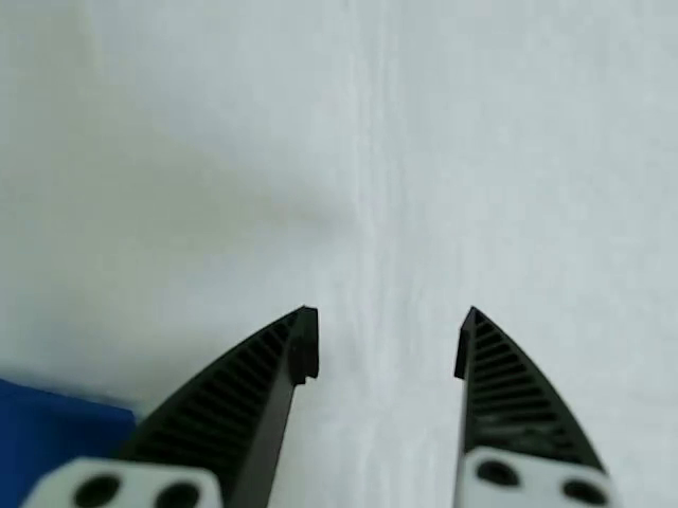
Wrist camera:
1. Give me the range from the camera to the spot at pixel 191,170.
Close to 17.7 centimeters.
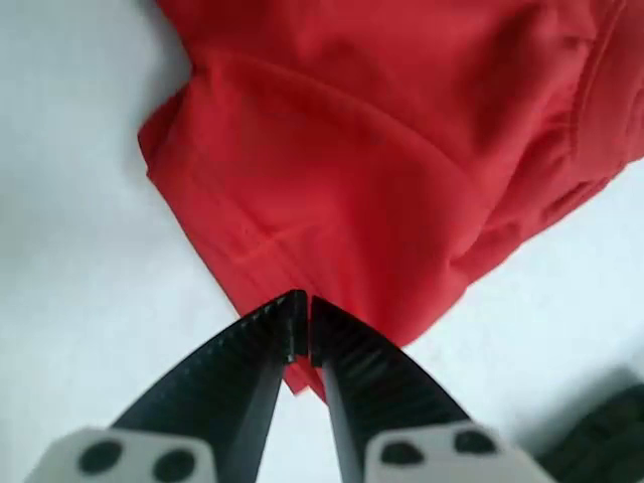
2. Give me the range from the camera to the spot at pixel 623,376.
Close to 22.6 centimeters.
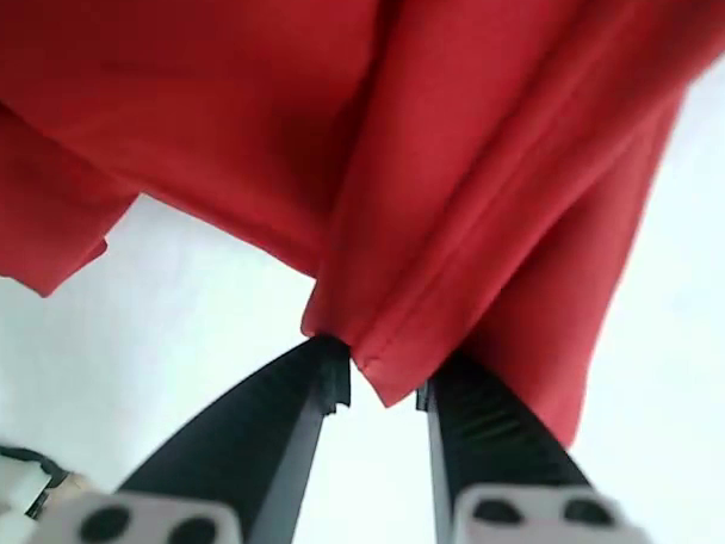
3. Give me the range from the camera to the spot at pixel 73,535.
Close to 7.0 centimeters.
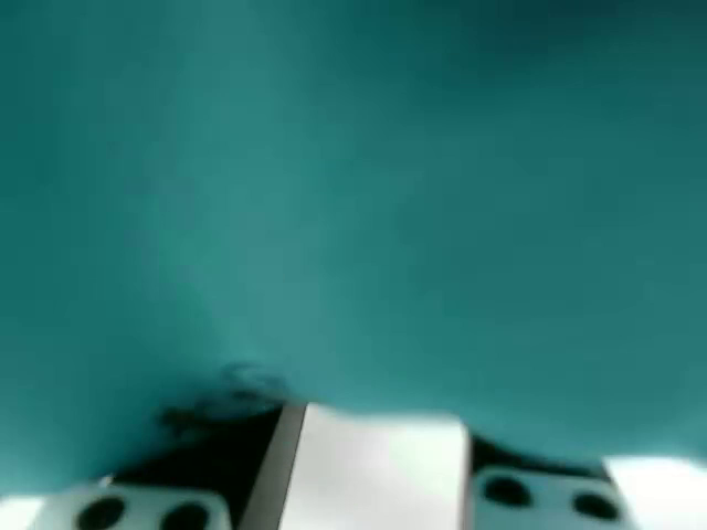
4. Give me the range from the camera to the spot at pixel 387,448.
Close to 17.4 centimeters.
